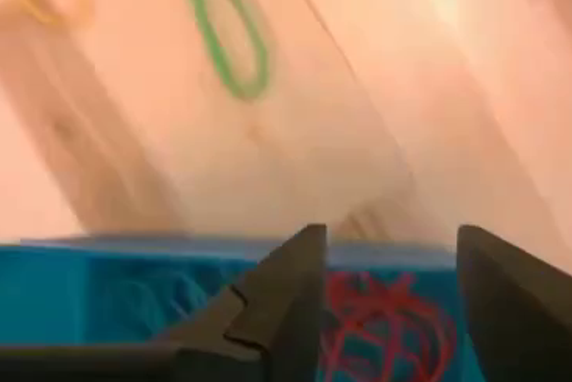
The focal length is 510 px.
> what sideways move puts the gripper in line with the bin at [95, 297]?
Left 11.7 centimeters.
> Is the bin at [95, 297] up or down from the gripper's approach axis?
Down.
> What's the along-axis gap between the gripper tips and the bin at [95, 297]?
~8.3 centimeters.
